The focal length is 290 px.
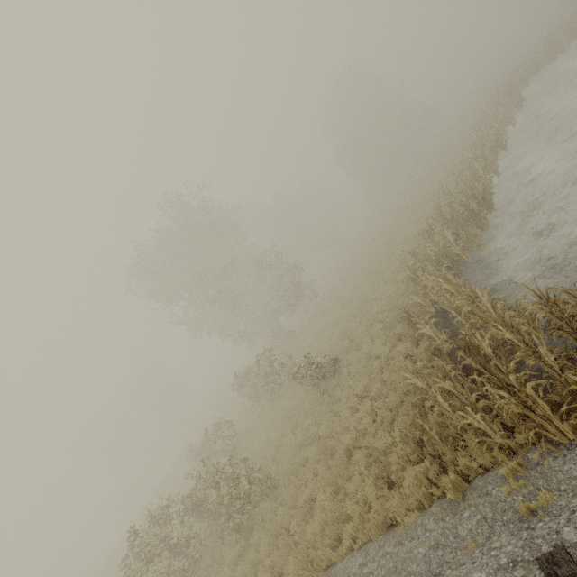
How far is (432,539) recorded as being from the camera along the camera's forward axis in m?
5.31

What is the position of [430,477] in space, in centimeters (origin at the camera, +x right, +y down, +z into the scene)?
(316, 420, 642)

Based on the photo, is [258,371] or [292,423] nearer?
[292,423]

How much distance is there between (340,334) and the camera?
657 inches

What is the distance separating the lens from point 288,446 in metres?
12.9

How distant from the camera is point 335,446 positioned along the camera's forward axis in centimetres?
1014

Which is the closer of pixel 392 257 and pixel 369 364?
pixel 369 364

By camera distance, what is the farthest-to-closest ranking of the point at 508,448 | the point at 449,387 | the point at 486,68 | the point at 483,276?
the point at 486,68, the point at 483,276, the point at 449,387, the point at 508,448

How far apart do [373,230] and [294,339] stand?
17107 millimetres

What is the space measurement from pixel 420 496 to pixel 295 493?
5320 millimetres

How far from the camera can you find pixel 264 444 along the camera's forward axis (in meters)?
15.1

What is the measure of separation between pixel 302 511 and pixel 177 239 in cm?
2402

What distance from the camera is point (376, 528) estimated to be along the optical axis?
262 inches

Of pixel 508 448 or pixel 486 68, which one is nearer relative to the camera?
pixel 508 448

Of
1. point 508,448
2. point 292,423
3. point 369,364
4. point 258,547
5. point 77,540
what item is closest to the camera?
point 508,448
